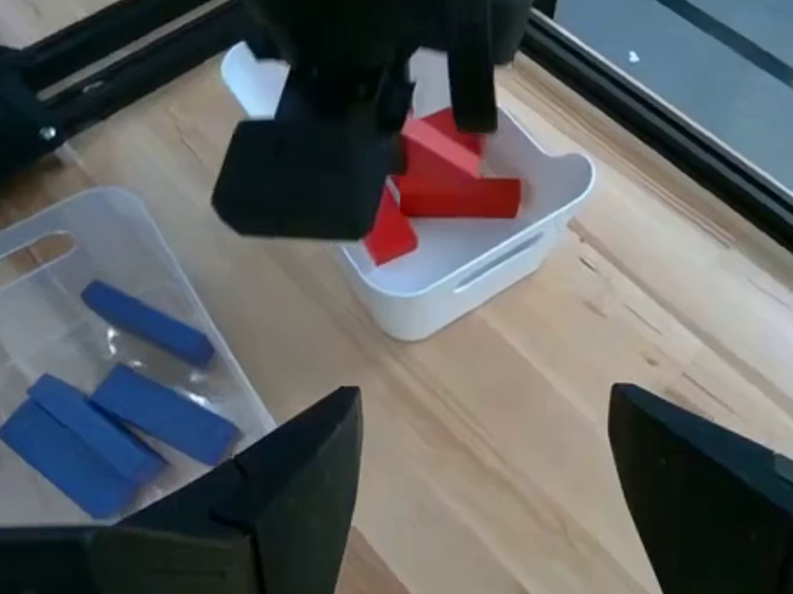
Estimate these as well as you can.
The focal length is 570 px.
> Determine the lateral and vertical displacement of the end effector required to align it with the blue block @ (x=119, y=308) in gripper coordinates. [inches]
The in-plane displacement from the gripper axis to the blue block @ (x=119, y=308) amounts to 8in to the left and 2in down.
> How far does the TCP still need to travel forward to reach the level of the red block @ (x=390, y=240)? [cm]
25cm forward.
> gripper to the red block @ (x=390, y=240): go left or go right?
Hmm, left.
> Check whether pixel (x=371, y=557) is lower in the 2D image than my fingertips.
Yes.
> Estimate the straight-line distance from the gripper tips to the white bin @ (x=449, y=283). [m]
roughly 0.17m
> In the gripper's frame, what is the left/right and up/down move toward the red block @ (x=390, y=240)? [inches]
The alignment correction needed for the red block @ (x=390, y=240) in the gripper's own frame is 2in to the left and 1in down.
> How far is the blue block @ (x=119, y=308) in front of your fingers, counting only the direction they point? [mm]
Roughly 201mm.
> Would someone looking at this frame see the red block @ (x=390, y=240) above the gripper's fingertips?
Yes.
